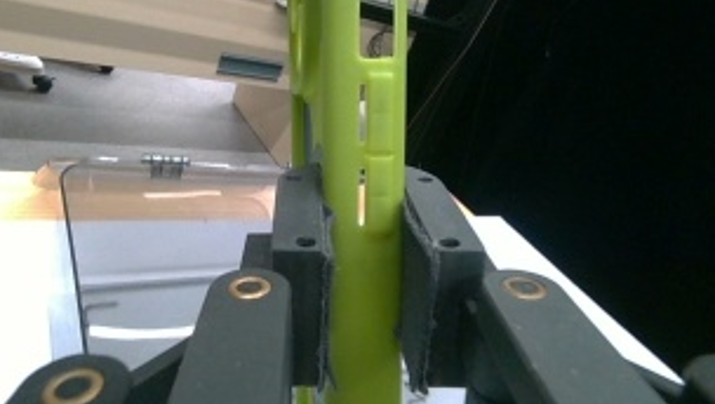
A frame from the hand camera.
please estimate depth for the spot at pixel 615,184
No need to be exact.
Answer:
About 139 centimetres.
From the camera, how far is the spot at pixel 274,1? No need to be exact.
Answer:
Estimated at 145 centimetres.
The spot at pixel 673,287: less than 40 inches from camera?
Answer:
no
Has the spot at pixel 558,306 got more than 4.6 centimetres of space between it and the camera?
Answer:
yes
